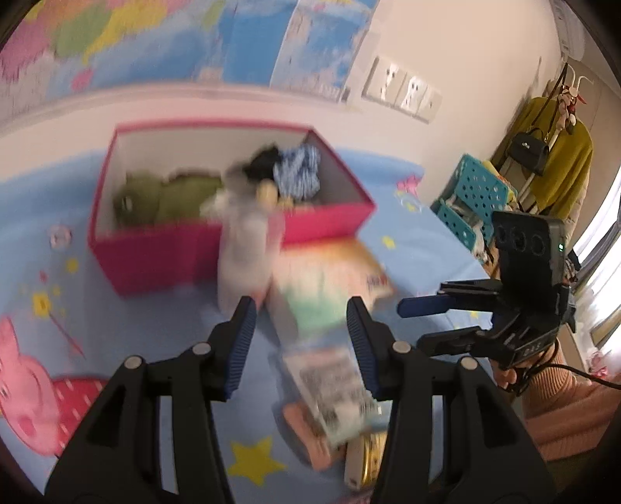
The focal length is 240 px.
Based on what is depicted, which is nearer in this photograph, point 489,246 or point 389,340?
point 389,340

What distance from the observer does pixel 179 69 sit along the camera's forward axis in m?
0.216

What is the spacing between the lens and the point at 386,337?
0.082 metres

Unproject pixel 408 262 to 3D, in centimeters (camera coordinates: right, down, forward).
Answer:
(17.3, 3.0, 35.9)

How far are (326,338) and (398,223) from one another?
29.0 cm

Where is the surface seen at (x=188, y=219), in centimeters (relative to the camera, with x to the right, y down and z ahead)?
(-11.5, -2.5, 22.5)

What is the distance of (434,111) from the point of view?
46.3cm

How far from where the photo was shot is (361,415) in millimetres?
156

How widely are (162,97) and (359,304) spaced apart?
33.4 cm

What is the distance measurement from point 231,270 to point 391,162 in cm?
49.1

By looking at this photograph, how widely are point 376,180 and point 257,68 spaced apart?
0.361 metres

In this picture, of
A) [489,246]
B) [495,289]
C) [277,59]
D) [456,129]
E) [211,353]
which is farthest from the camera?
[489,246]

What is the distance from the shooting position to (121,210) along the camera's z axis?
0.201 metres

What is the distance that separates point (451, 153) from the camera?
645 millimetres

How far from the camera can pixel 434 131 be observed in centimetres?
52.9

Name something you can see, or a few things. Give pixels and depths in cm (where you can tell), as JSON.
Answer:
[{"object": "pink box", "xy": [155, 248], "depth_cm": 15.9}, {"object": "blue cartoon sheet", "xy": [47, 248]}]

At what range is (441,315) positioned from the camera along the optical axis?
30.1cm

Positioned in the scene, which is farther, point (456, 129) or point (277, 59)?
point (456, 129)
